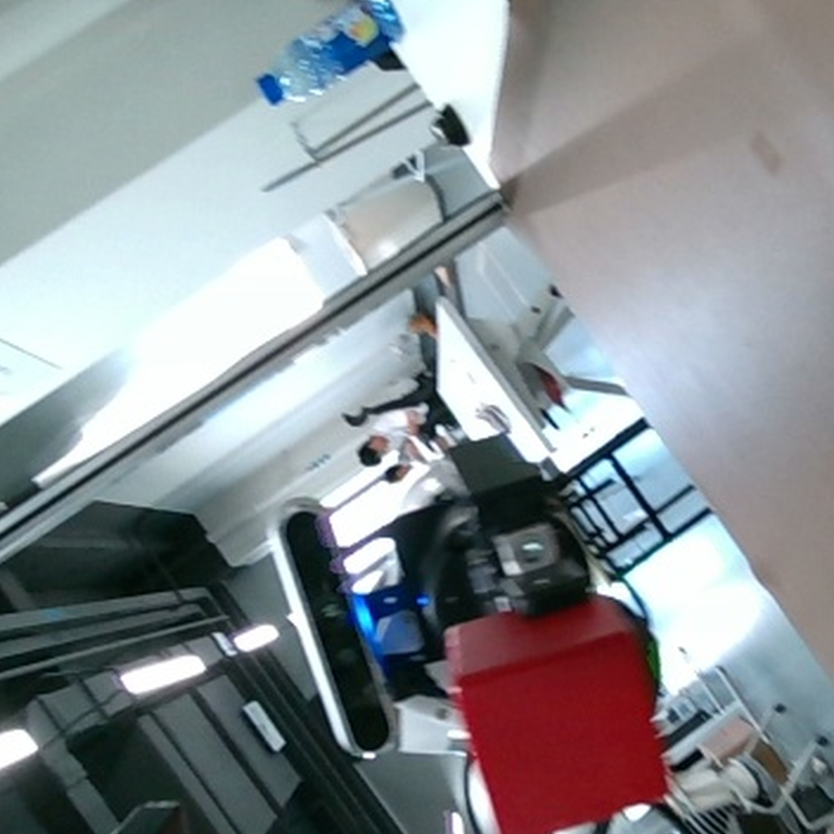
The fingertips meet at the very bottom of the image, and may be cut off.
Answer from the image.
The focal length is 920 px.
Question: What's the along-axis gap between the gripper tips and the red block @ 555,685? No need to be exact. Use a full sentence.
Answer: The remaining forward travel before the fingers are even with the red block @ 555,685 is 12 cm.

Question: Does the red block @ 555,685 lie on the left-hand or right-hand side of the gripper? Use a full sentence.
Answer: Aligning the TCP with the red block @ 555,685 requires a shift to the right.

